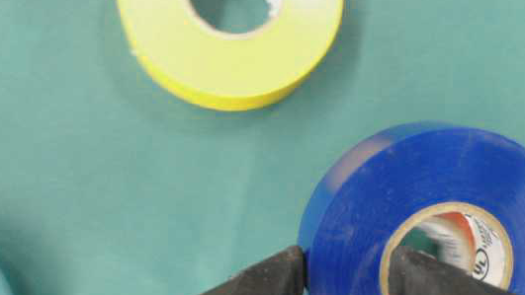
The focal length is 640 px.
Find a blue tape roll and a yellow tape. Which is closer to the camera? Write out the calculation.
Blue tape roll: at (412, 168), depth ≈ 15.3 cm
Yellow tape: at (217, 69), depth ≈ 21.0 cm
Depths: 15.3 < 21.0
Closer to the camera: blue tape roll
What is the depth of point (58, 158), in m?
0.218
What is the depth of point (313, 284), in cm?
15.3
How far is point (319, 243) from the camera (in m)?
0.151
